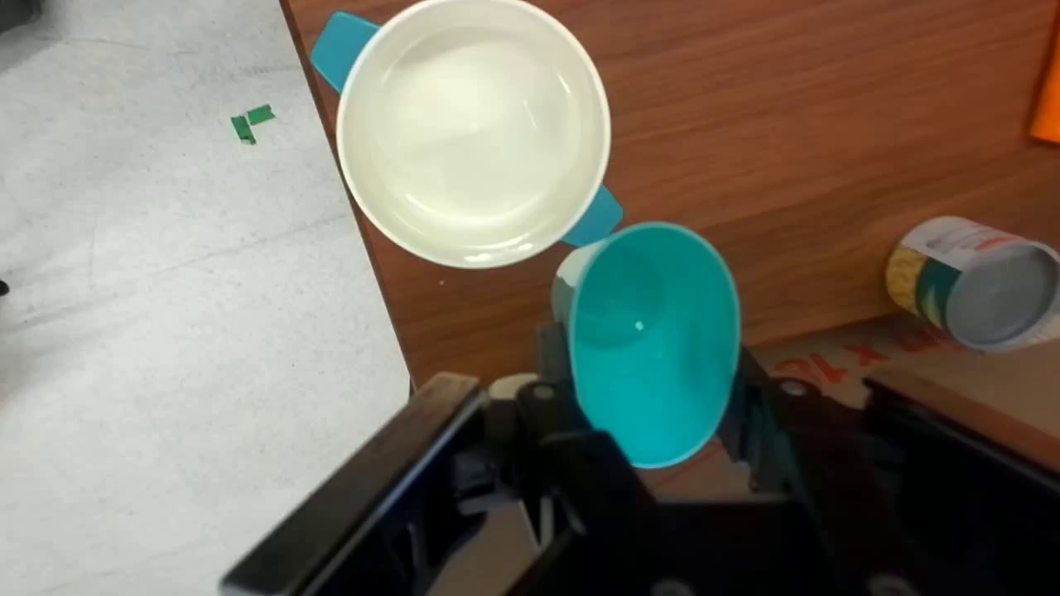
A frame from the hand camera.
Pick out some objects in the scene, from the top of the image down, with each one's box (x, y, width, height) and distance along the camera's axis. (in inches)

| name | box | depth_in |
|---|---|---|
| white pot | [336, 0, 274, 268] | 12.9 |
| tin can | [885, 217, 175, 134] | 12.9 |

